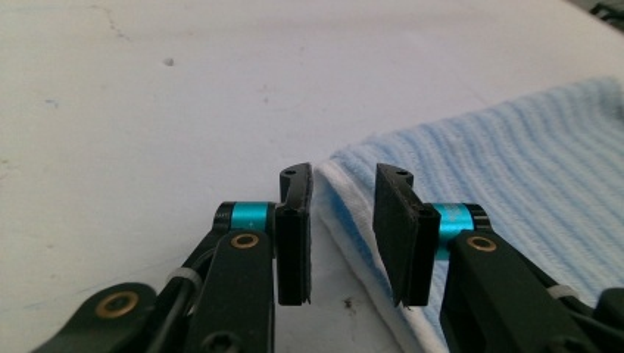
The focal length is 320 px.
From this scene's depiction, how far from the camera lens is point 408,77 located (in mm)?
220

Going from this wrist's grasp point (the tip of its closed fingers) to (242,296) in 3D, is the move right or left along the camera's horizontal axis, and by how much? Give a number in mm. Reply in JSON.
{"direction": "left", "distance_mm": 22}

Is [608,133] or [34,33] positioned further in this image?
[608,133]

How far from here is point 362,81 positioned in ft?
0.670

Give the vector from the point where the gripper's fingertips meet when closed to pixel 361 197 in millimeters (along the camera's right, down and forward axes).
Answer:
(8, 0, 2)

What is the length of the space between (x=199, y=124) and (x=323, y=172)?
0.226ft

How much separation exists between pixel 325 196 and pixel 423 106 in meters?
0.113

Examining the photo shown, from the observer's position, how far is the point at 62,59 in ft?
0.527

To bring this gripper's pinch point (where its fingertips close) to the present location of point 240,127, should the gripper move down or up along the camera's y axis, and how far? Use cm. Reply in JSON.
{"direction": "up", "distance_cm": 3.2}

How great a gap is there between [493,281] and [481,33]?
0.309 m

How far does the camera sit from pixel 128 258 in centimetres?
10.8

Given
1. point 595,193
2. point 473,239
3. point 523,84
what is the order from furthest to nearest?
1. point 523,84
2. point 595,193
3. point 473,239

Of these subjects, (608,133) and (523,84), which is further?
(523,84)

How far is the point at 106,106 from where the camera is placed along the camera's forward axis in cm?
14.7

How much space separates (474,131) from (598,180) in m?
0.087

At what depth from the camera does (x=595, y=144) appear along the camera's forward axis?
20.9 cm

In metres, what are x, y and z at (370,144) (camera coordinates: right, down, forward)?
(0.027, -0.015, 0.148)

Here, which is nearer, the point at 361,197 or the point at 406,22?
the point at 361,197

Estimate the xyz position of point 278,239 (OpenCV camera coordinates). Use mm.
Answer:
(-8, 15, 75)

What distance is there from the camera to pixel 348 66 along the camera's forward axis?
0.695 ft

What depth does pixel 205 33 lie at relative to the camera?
0.201m

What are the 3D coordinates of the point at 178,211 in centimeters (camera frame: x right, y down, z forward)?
(-5.1, 1.3, 12.3)

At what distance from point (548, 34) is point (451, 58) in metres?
0.170

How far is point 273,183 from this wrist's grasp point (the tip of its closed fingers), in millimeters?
38

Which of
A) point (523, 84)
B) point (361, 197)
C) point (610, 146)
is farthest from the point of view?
point (523, 84)

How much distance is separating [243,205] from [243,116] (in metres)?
0.087

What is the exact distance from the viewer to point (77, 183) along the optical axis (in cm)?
12.1
